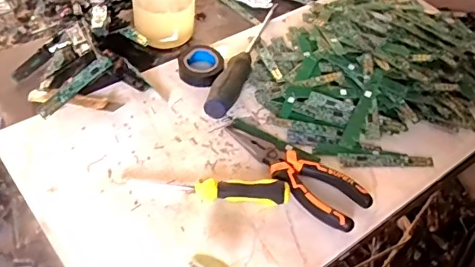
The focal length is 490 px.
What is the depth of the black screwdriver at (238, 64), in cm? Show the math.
Edge pixels: (277, 4), (210, 116)
Real size across the view ≈ 15.6 cm
Size in the image = sqrt((277 - 210)^2 + (116 - 4)^2) = 131 px
Depth = focal length * real size / size in the image = 490 * 15.6 / 131 = 58.4 cm
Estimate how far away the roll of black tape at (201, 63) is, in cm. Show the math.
Edge pixels: (178, 66), (224, 66)
Real size across the view ≈ 5.3 cm
Size in the image = 224 - 178 = 46 px
Depth = focal length * real size / size in the image = 490 * 5.3 / 46 = 56.5 cm
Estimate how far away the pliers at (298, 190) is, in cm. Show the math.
Edge pixels: (226, 127), (371, 205)
Real size across the view ≈ 16.3 cm
Size in the image = sqrt((371 - 226)^2 + (205 - 127)^2) = 165 px
Depth = focal length * real size / size in the image = 490 * 16.3 / 165 = 48.4 cm
